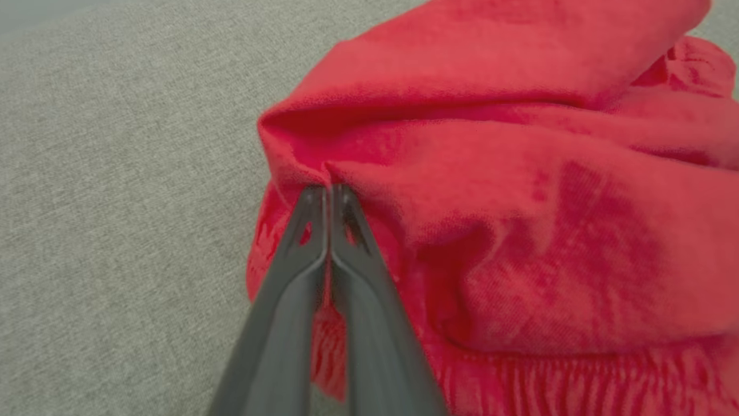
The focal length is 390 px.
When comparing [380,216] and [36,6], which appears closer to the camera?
[380,216]

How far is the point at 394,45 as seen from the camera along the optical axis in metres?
0.108

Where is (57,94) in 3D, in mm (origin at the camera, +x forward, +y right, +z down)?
(166, -151, -55)

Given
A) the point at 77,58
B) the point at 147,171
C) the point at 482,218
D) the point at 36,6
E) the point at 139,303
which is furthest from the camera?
the point at 36,6

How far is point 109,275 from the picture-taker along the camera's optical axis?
0.413 ft

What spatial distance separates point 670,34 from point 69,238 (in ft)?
0.684

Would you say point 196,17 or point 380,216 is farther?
point 196,17

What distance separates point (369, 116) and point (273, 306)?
5.3cm

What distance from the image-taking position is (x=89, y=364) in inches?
4.43

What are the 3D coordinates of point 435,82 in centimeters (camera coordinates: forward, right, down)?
(9.5, 1.6, -3.0)

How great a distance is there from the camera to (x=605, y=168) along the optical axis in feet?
0.276

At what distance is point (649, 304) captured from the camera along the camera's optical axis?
8.2 cm

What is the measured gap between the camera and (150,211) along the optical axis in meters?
0.140

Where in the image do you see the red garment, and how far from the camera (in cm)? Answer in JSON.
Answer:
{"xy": [524, 181], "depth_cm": 8.6}

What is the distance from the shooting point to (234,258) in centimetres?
13.5

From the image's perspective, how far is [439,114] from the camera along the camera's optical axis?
0.097 meters

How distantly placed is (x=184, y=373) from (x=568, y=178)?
0.383 ft

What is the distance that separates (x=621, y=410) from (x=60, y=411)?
0.143 m
